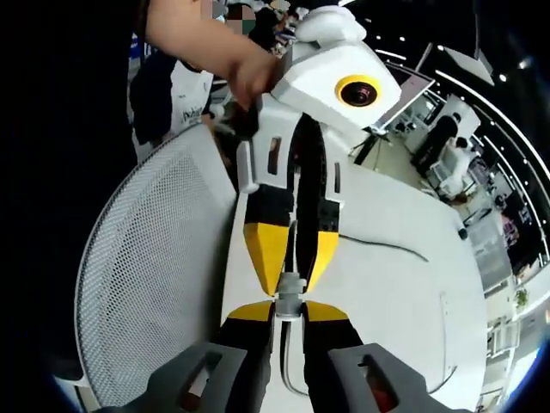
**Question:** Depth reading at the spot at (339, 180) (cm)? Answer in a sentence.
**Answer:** The estimated depth of the spot at (339, 180) from the camera is 13.2cm.

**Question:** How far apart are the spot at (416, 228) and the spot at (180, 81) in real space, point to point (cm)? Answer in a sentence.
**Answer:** The straight-line distance between the spot at (416, 228) and the spot at (180, 81) is 87.7cm.

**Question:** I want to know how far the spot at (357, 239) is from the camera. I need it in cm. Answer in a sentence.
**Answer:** Relative to the camera, the spot at (357, 239) sits at a depth of 37.1cm.

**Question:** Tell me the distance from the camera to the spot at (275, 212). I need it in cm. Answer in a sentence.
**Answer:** The camera sees the spot at (275, 212) at a depth of 10.2cm.

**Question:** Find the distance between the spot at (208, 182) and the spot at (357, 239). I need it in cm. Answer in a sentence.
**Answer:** From the spot at (208, 182) to the spot at (357, 239) it is 31.7cm.

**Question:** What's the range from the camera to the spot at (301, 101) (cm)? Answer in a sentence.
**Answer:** By my estimate, the spot at (301, 101) is 9.9cm from the camera.

